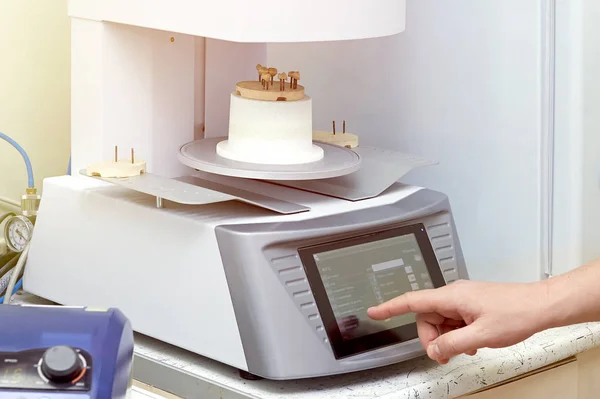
### Guess how far the touchscreen display at <369, 284> is from the lens.
1.60 m

### What's the camera depth reading for the silver machine front panel at <304, 295>?
1.54 m

### What depth does the camera see the screen bezel at?
1.56 m

### Need depth of the spot at pixel <184, 211> from the camera.
1.61 m

### What's the distance to the spot at pixel <508, 290> from the camera position?
1.51 m

